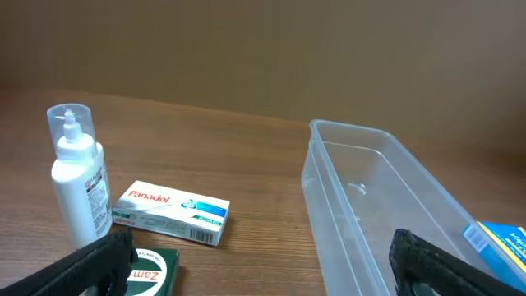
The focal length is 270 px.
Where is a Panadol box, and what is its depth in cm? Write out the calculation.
Pixel: (173, 211)
Edges: (118, 199), (225, 224)
Size in pixels = √((225 − 118)² + (224 − 199)²) = 110 px
True size ≈ 12.1 cm
Distance from the camera = focal length × true size ÷ size in pixels = 270 × 12.1 ÷ 110 = 29.7 cm
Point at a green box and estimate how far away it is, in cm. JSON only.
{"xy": [151, 271], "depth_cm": 22.7}
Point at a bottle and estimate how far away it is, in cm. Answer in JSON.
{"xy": [76, 178], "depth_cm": 22.0}
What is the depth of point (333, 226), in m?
0.264
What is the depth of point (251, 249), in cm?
29.8
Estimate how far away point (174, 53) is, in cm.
54.0
